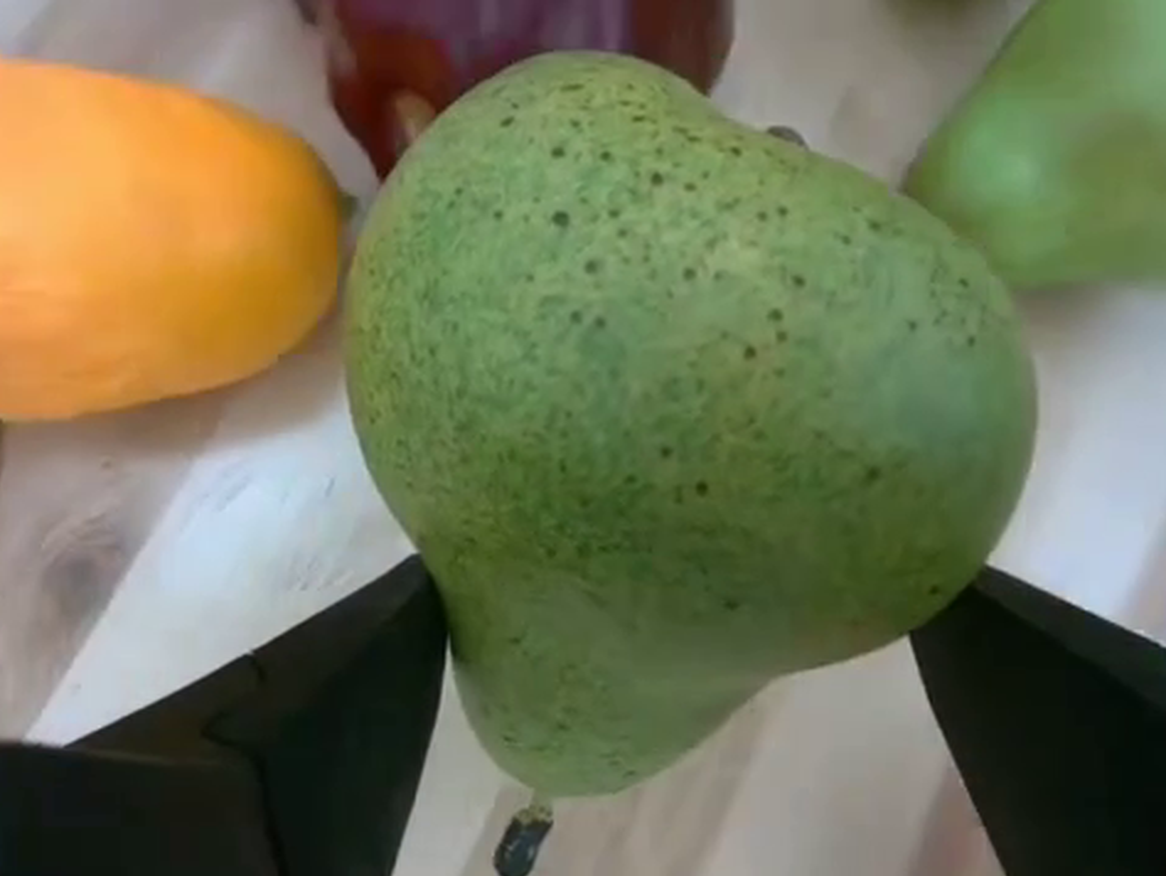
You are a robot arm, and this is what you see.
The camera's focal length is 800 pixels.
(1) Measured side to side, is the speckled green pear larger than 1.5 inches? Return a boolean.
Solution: true
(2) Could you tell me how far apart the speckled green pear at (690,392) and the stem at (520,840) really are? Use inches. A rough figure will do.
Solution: 5 inches
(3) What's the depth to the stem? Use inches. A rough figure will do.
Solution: 6 inches
